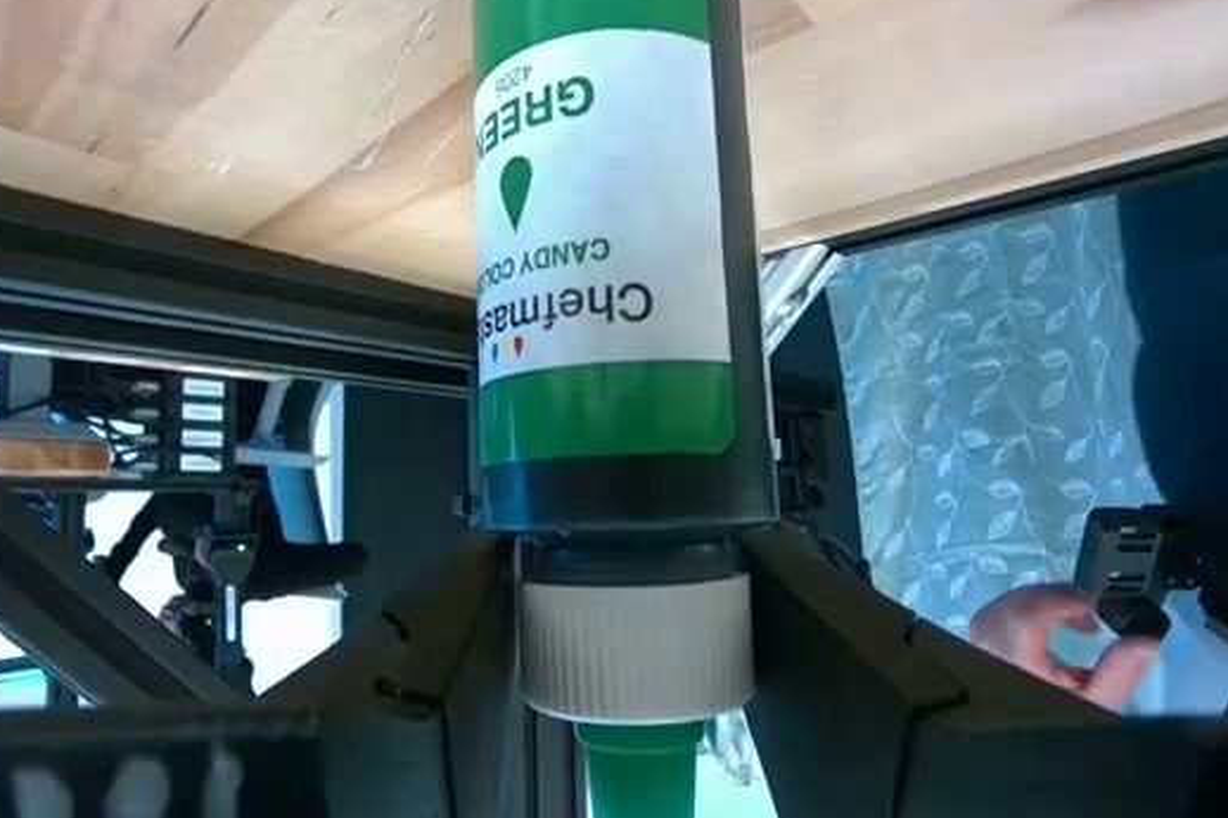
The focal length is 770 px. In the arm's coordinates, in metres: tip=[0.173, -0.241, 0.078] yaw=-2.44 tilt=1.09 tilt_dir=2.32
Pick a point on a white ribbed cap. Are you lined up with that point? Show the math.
White ribbed cap: at (636, 648)
Spot straight below the gripper: (571, 32)
Error right in the picture ≈ -0.003 m
Error up in the picture ≈ 0.026 m (measured parallel to the ground, though from here the point appears below the landing spot)
Picture right, in the arm's axes = (cos(yaw), sin(yaw)) = (cos(-2.44), sin(-2.44)) = (-0.764, -0.645)
Picture up, in the arm's axes = (-sin(yaw), cos(yaw)) = (0.645, -0.764)
Move = error right × picture right + error up × picture up = -0.003 × (-0.764, -0.645) + 0.026 × (0.645, -0.764) = (0.019, -0.018) m
New position = tip + move = (0.173, -0.241) + (0.019, -0.018) = (0.192, -0.259) m
Length of the move = √(0.019² + (-0.018)²) = 0.026 m
Lined up (within 0.02 m)? 0.026 ≥ 0.02, so no
